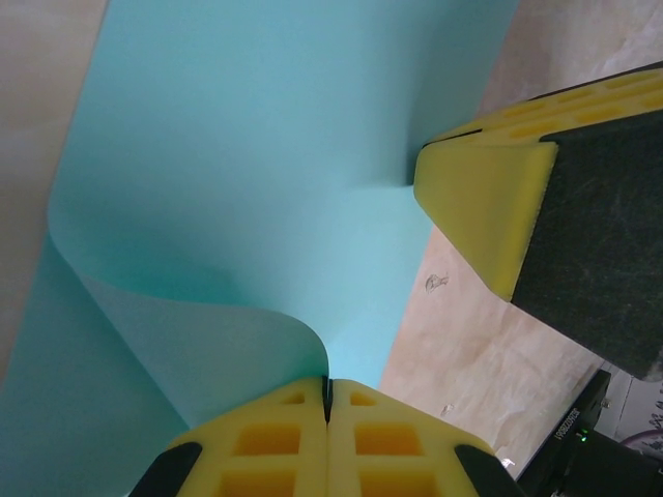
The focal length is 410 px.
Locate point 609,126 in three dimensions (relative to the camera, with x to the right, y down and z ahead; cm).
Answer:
(5.0, -2.2, 7.1)

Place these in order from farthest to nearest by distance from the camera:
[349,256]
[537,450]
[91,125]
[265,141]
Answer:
[537,450], [349,256], [265,141], [91,125]

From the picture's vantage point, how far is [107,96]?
6.1 centimetres

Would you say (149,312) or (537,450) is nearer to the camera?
(149,312)

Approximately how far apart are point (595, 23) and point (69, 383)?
0.224 metres

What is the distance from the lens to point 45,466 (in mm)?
71

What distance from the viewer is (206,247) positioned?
0.262 feet

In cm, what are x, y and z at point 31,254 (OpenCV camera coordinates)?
(-4.4, 0.0, 6.1)

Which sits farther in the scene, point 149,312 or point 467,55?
point 467,55

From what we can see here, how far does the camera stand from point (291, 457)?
0.060m

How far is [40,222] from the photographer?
0.198 feet

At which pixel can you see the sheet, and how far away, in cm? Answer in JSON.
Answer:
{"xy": [259, 155], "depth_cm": 8.2}

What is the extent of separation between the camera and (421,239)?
0.420ft

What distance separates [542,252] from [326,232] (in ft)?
0.156

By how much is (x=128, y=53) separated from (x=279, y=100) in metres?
0.029

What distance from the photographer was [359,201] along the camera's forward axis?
10.5cm

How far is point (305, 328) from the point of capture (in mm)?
88

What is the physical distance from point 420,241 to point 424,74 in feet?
0.160
